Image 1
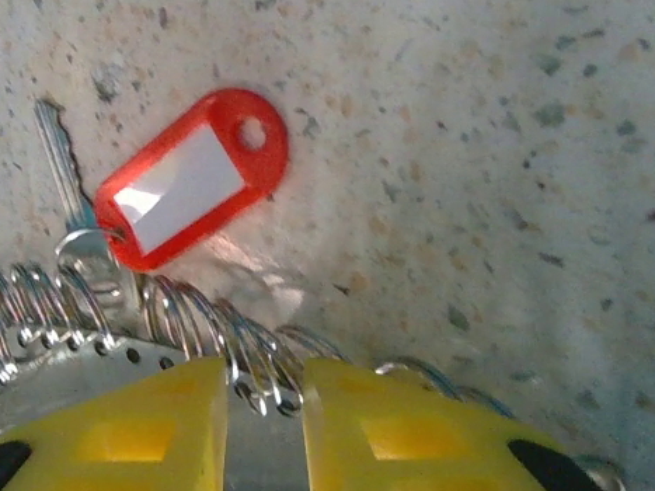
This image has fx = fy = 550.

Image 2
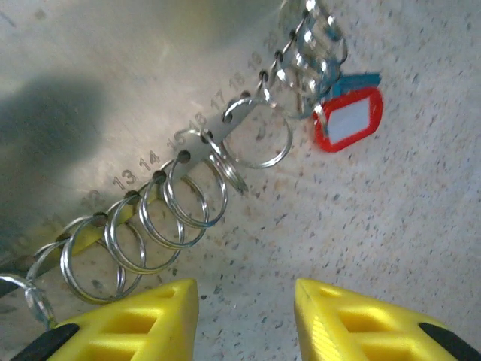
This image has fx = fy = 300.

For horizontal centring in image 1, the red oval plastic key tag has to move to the right.
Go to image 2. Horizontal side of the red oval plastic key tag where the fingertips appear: left
